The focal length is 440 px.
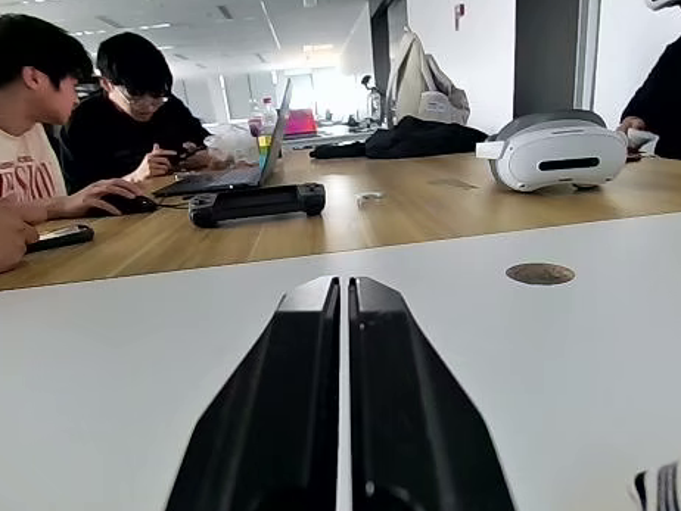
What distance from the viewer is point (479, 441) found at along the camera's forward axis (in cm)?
5.6

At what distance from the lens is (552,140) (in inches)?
24.25

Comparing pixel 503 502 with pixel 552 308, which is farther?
pixel 552 308

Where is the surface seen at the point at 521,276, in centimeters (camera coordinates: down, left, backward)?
(1.8, -15.3, -37.2)

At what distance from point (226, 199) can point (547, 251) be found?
1.586ft

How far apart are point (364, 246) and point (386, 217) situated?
144 mm

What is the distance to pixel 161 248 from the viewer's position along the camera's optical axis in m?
0.60

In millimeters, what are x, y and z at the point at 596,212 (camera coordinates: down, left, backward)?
(-53, -319, -547)

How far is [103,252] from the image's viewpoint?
1.972 ft

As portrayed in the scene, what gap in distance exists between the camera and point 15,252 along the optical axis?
22.53 inches

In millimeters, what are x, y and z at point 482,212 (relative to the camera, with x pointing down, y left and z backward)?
(-59, -198, -614)

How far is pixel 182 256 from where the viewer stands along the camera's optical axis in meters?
0.55

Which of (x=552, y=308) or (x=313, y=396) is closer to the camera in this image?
(x=313, y=396)

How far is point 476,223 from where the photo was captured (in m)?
0.57

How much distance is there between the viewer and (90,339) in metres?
0.34

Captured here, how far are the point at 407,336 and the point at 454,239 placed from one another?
0.43m

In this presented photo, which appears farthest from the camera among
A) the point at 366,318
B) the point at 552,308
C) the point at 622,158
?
the point at 622,158

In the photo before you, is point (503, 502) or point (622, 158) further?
point (622, 158)

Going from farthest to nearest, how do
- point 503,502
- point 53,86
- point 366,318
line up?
point 53,86
point 366,318
point 503,502

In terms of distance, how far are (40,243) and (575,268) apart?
0.68 meters

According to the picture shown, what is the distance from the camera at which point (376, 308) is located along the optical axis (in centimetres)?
7.8
